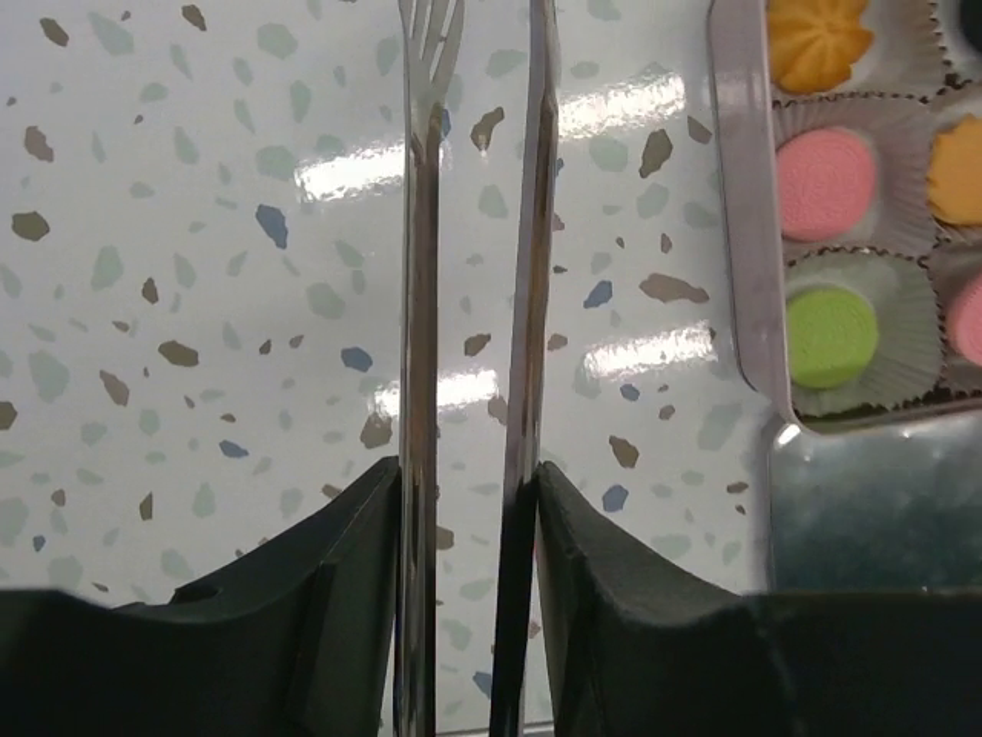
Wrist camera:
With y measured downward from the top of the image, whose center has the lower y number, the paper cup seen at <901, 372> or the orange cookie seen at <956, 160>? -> The orange cookie
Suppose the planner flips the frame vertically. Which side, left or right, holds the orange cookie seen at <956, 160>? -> Right
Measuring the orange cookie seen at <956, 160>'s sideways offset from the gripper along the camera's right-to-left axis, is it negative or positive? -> Negative
